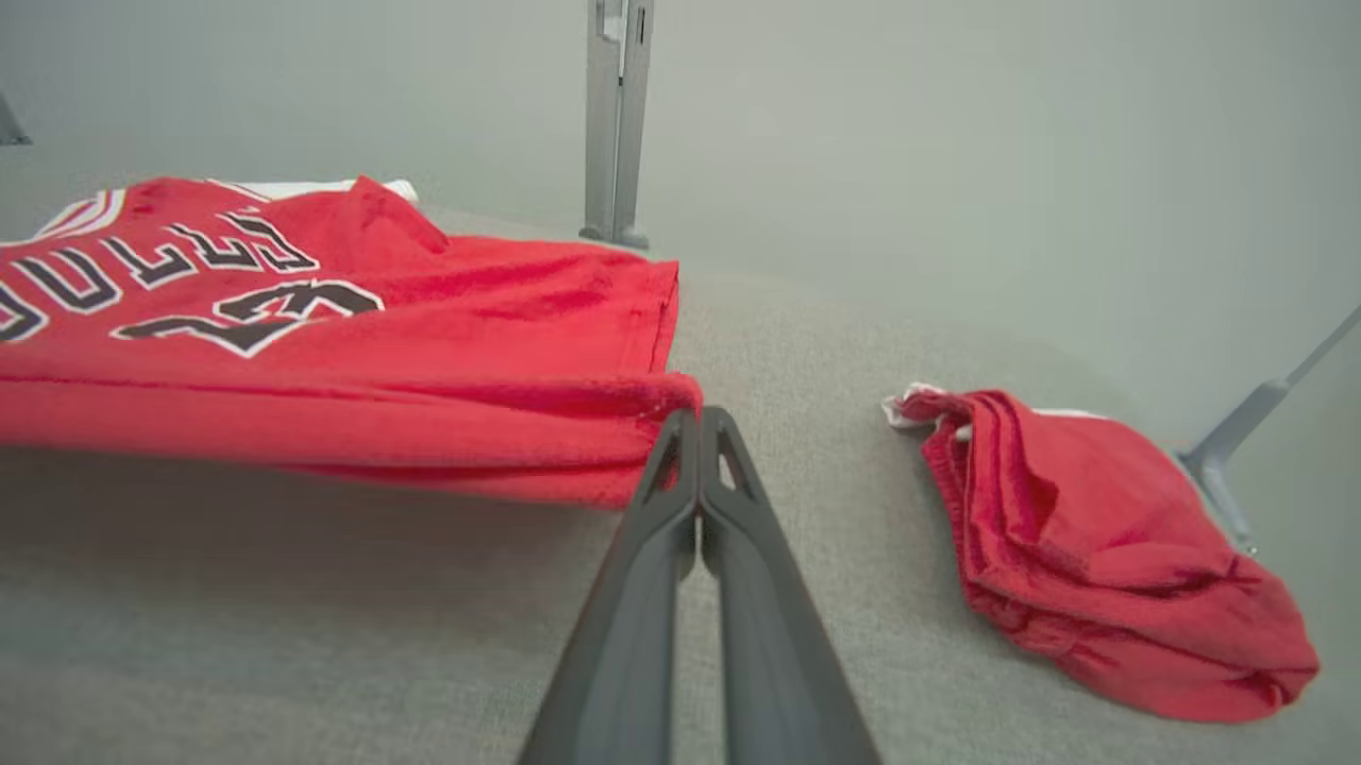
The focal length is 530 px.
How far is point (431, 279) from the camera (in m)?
0.296
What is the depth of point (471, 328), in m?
0.264
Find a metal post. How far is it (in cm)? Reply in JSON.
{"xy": [615, 118], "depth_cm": 67.6}
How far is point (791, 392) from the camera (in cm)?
29.8
